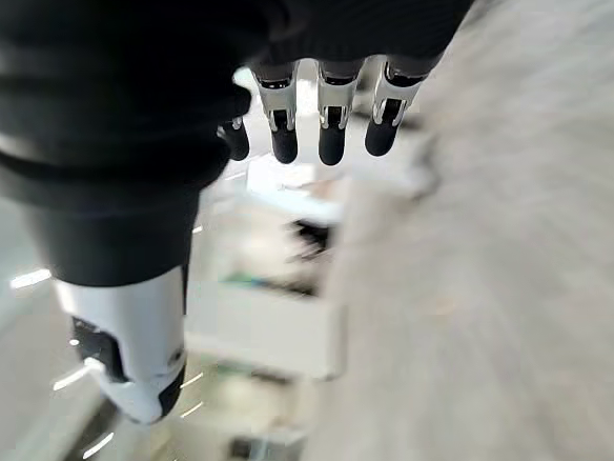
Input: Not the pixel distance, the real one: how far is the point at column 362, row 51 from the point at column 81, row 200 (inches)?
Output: About 2.8 in.
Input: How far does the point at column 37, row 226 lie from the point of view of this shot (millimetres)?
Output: About 62 mm from the camera.
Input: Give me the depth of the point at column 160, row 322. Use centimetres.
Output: It's 7.5 cm away.
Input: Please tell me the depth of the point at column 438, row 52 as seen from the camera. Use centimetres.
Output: It's roughly 9.4 cm from the lens.
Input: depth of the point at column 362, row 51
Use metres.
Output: It's 0.085 m away.
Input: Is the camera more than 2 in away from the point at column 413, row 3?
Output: Yes.
